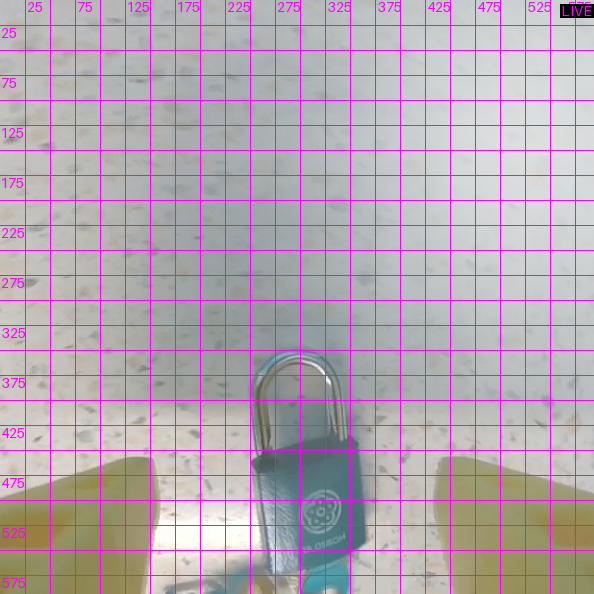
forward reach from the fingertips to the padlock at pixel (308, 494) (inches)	0.4
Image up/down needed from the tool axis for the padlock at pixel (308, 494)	down
